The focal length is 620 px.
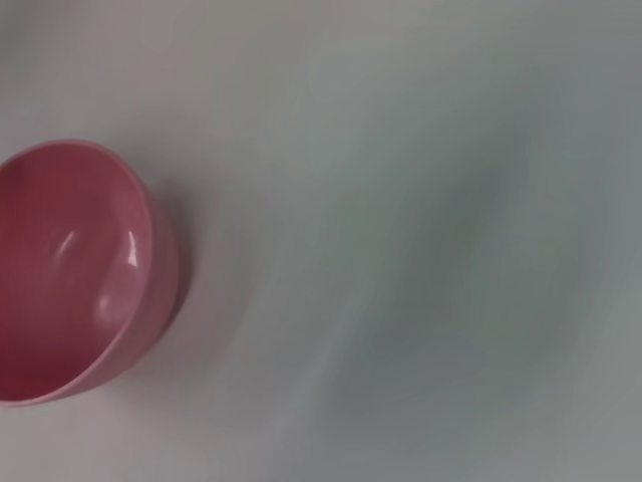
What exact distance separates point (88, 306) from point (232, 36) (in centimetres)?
15.2

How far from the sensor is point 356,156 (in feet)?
0.96

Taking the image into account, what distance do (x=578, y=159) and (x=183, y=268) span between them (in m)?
0.18

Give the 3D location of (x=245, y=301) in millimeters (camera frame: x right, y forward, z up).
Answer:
(-28, 290, -31)

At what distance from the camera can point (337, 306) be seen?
28.1cm

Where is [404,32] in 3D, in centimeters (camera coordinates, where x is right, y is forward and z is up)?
(4.8, 30.1, 9.7)

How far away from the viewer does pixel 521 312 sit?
0.27 metres

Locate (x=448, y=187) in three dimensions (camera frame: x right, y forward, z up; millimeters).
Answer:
(65, 280, 22)

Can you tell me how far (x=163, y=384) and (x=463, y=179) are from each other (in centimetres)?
16.6

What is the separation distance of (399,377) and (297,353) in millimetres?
46

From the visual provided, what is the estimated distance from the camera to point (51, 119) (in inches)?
13.16

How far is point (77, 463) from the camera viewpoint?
0.29m

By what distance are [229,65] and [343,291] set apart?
0.424ft

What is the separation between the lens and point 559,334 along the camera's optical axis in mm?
261

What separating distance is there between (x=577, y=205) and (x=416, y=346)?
0.299 feet

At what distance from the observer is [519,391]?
261 mm

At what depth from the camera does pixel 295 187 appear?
295 millimetres

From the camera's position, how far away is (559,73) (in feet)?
0.93
